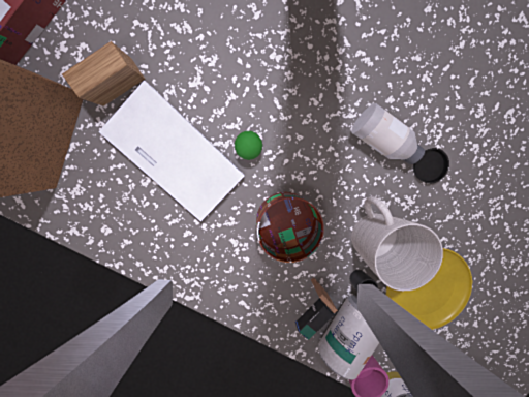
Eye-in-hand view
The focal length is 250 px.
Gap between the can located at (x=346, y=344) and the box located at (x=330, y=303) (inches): 0.9 inches
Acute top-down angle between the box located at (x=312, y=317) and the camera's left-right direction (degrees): 46°
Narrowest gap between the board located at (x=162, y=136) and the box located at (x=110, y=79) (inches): 0.3 inches
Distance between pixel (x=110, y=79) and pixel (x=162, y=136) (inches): 3.6 inches
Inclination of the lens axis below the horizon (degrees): 80°
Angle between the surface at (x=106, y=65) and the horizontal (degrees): 0°
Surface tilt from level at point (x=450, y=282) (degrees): 2°
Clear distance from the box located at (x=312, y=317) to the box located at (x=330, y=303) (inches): 0.3 inches
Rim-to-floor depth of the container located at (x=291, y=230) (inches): 2.1 inches
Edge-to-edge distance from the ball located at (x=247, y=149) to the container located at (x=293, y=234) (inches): 2.6 inches
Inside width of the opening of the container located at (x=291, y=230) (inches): 3.7 inches
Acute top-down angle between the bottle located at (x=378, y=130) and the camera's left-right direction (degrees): 32°
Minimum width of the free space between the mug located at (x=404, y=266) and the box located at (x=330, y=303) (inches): 3.2 inches
